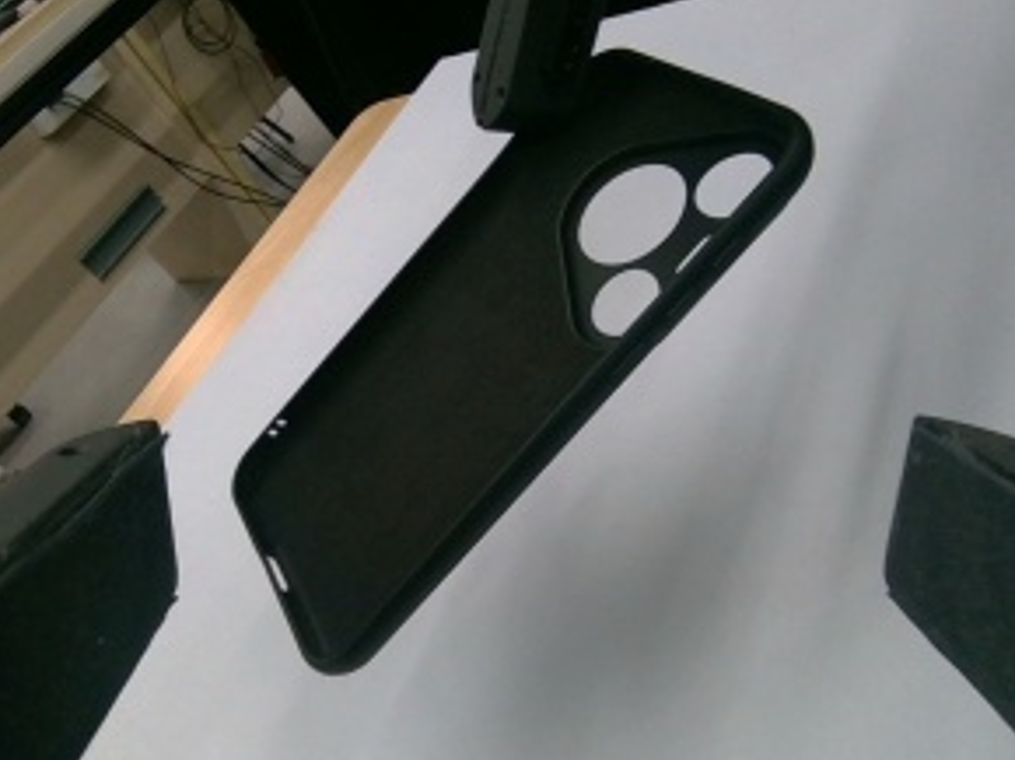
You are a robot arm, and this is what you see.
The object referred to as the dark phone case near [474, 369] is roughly 16.7 cm long.
